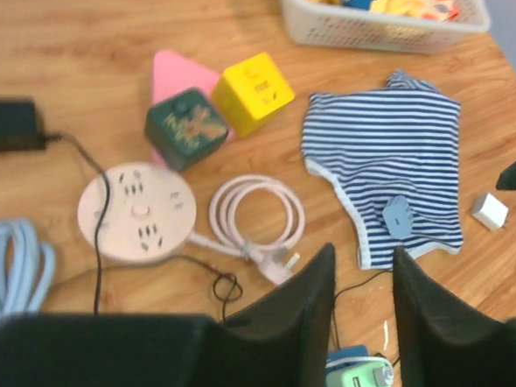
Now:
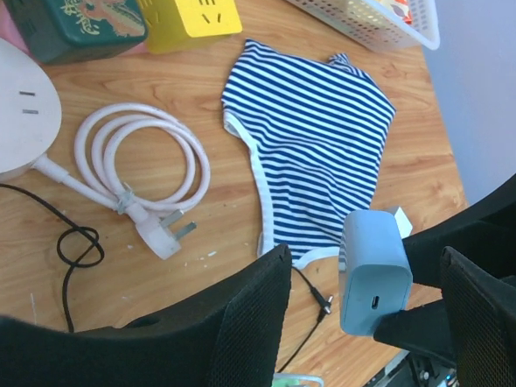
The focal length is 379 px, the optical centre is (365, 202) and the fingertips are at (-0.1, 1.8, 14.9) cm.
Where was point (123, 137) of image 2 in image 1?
[237, 203]
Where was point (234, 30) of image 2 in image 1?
[288, 99]
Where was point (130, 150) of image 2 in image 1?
[244, 210]
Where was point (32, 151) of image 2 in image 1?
[185, 230]
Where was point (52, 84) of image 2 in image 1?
[186, 183]
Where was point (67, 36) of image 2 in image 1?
[182, 153]
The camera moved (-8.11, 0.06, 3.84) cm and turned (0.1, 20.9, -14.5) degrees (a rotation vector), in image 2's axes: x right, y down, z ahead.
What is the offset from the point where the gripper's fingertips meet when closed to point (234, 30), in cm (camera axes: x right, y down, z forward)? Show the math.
Same point in image 1: (288, 99)
Lens distortion: small
With the camera's turn undone = (288, 99) rotated by (-0.1, -20.9, 14.5) degrees = (162, 48)
Disparity in x = 162 - 234 = -72 px
Pixels from centre = 162 - 365 = -203 px
Depth = (focal length * move right - pixels from centre * move ahead) / disparity = (379 * (-8.11) - (-203) * 3.84) / (-72) = (-3073.69 - (-779.52)) / (-72) = -2294.17 / (-72) = 31.9 cm
Right of the camera ~ -11.1 cm
Down from the camera ~ -14.6 cm
Offset = (right, down, depth) - fingertips = (-11.1, -14.6, 31.9) - (-0.1, 1.8, 14.9) = (-11.0, -16.4, 17.0) cm
Between the fingers? no
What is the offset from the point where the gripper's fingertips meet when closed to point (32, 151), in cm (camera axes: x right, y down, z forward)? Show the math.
Same point in image 1: (185, 230)
Lens distortion: small
With the camera's turn undone = (185, 230) rotated by (-0.1, -20.9, 14.5) degrees = (-32, 158)
Disparity in x = -32 - 32 = -64 px
Pixels from centre = -32 - 365 = -397 px
Depth = (focal length * move right - pixels from centre * move ahead) / disparity = (379 * (-8.11) - (-397) * 3.84) / (-64) = (-3073.69 - (-1524.48)) / (-64) = -1549.21 / (-64) = 24.2 cm
Right of the camera ~ -21.6 cm
Down from the camera ~ -3.3 cm
Offset = (right, down, depth) - fingertips = (-21.6, -3.3, 24.2) - (-0.1, 1.8, 14.9) = (-21.5, -5.1, 9.3) cm
Between the fingers? no
